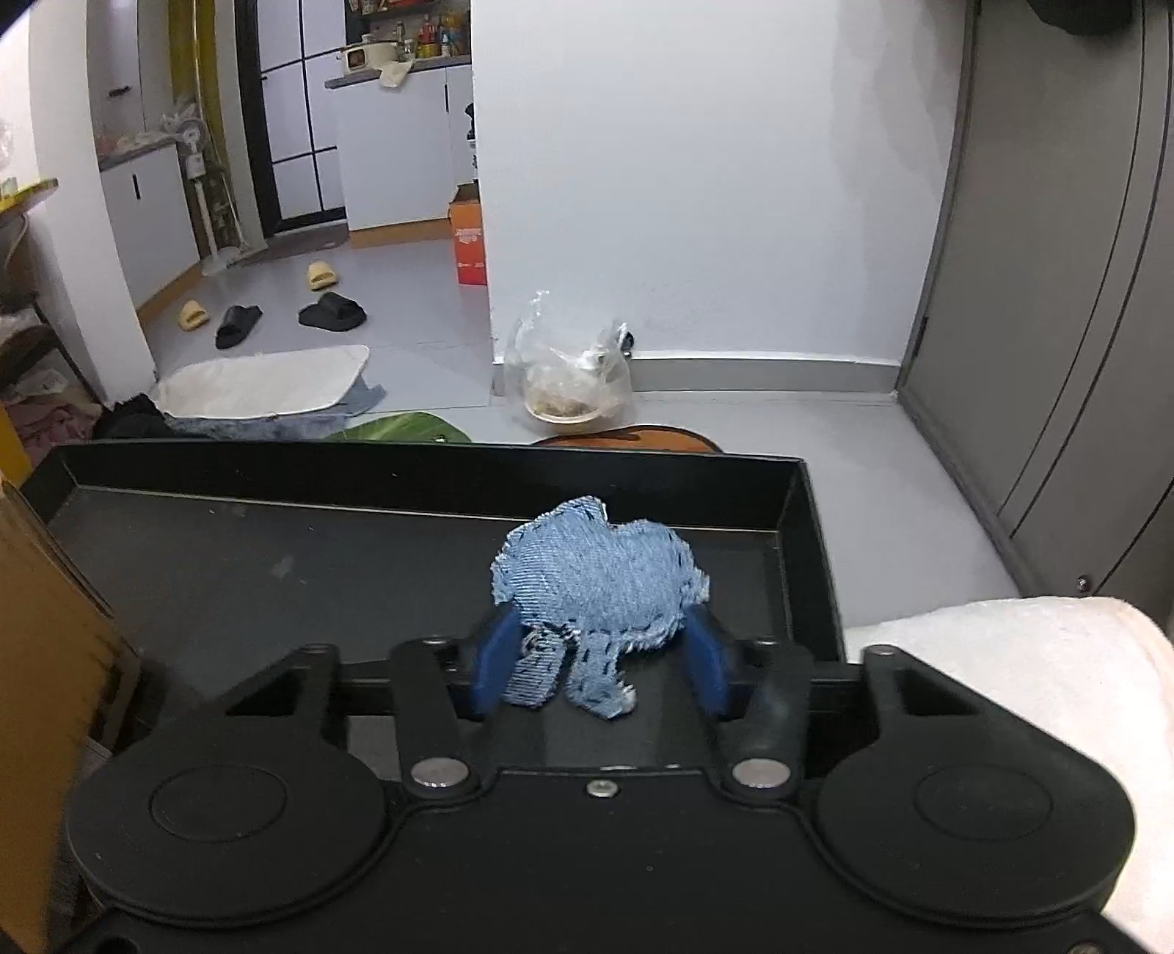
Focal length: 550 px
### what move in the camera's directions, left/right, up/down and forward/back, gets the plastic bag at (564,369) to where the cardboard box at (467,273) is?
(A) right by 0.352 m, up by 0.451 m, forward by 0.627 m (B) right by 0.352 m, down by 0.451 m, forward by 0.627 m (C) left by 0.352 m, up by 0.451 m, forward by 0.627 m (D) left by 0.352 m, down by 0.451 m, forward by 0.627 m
(C) left by 0.352 m, up by 0.451 m, forward by 0.627 m

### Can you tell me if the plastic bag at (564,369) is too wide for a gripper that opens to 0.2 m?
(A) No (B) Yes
(B) Yes

